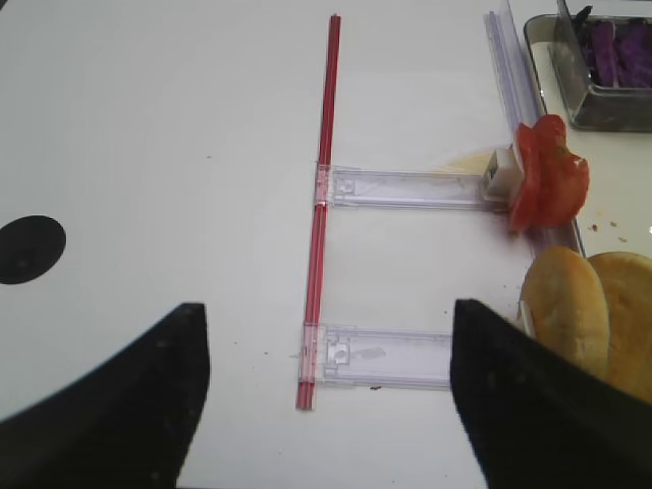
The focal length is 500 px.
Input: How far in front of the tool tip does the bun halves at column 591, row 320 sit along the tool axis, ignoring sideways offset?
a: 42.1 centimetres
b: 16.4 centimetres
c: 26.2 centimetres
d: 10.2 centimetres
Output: d: 10.2 centimetres
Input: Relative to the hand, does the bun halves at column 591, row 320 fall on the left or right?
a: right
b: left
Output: a: right
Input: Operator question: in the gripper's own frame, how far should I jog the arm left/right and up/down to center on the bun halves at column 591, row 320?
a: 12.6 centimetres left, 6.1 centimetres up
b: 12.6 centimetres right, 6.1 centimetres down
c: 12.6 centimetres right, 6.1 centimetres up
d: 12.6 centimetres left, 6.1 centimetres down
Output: b: 12.6 centimetres right, 6.1 centimetres down
